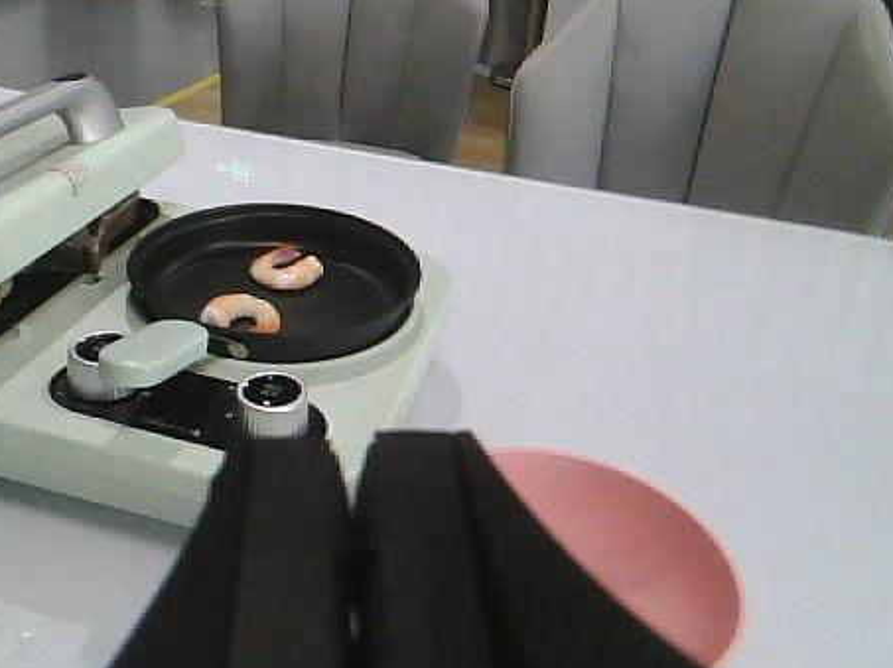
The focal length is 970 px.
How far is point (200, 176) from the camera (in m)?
0.866
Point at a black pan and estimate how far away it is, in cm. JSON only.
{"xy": [345, 292], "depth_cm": 56.5}
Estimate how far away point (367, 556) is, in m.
0.092
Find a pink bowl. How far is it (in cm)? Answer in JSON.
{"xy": [631, 564], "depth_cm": 41.9}
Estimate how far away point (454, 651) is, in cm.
7.8
